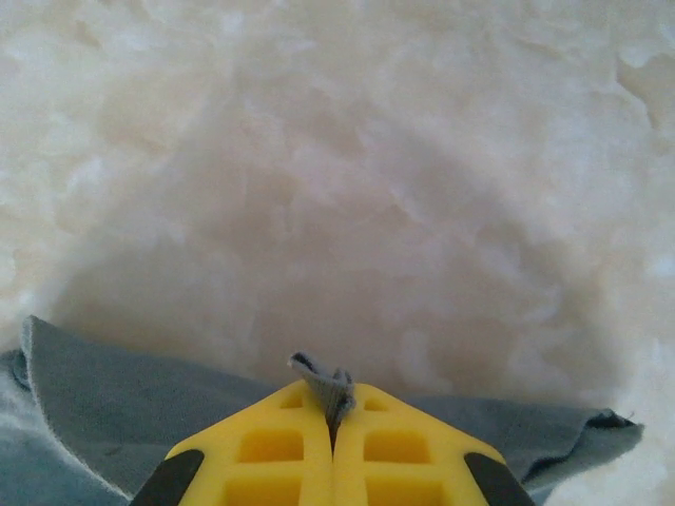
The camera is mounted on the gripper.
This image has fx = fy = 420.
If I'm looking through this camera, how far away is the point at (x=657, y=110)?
around 182 mm
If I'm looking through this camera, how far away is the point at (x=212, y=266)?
around 172 mm
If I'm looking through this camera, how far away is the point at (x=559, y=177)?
around 180 mm
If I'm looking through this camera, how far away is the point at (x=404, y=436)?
around 71 mm
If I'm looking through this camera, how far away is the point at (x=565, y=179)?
around 181 mm
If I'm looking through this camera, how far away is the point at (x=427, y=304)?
around 179 mm
